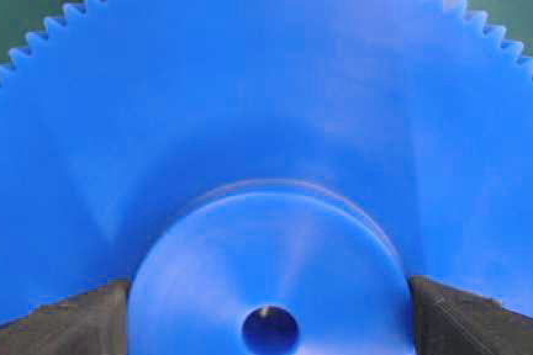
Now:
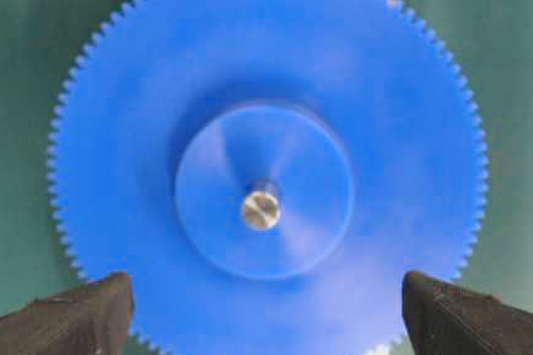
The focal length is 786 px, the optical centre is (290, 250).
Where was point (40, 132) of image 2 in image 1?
hidden
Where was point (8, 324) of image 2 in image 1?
on the gripper
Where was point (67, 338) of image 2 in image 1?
on the gripper
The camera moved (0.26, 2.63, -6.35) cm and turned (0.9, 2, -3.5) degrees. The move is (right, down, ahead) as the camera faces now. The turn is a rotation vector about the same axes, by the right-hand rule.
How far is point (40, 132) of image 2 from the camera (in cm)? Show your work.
In image 1: hidden, so can't triangulate
Depth by eye ≈ 31.9 cm
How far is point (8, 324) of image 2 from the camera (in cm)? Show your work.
In image 1: it moves with the camera, so can't triangulate
Depth by eye ≈ 12.7 cm
